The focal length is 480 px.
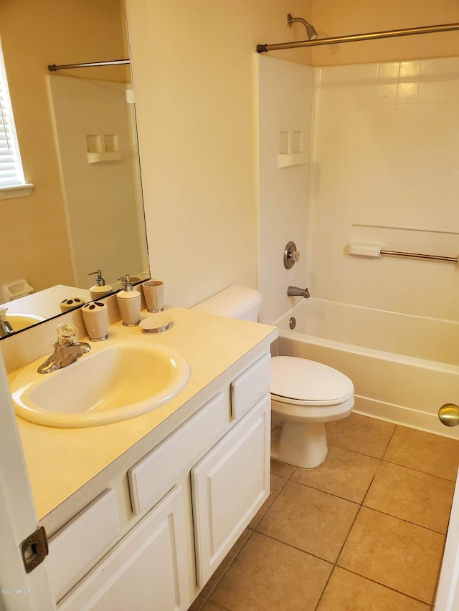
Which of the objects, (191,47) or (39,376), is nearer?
(39,376)

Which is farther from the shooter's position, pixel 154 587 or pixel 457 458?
pixel 457 458

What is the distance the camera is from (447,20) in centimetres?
252

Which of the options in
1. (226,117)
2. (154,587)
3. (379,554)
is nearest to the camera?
(154,587)

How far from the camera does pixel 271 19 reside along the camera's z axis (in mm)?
2369

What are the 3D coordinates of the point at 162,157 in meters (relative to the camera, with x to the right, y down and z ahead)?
(-0.25, -0.56, 1.83)

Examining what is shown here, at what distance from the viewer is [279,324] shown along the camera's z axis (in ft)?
9.57

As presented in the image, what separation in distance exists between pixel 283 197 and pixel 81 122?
57.4 inches

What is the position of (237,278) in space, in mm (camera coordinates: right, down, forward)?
(42, -134, 2447)

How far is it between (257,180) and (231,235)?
0.33 m

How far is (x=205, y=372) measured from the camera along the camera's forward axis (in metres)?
1.36

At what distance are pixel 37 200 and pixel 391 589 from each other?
1.73m

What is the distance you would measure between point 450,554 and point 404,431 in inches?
71.1

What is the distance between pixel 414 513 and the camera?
78.5 inches

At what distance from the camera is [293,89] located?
2.65 m

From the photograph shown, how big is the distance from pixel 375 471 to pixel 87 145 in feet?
6.05

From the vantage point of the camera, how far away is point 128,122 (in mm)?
1652

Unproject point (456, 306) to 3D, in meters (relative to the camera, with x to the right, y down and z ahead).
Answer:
(1.35, 0.01, 2.88)

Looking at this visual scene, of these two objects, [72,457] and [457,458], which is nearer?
[72,457]

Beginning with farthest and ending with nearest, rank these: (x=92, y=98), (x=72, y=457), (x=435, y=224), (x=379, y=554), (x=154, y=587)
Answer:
(x=435, y=224)
(x=379, y=554)
(x=92, y=98)
(x=154, y=587)
(x=72, y=457)

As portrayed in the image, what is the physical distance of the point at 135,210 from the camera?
5.73 ft

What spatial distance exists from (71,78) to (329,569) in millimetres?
1863

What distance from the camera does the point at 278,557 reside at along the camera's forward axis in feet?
5.97
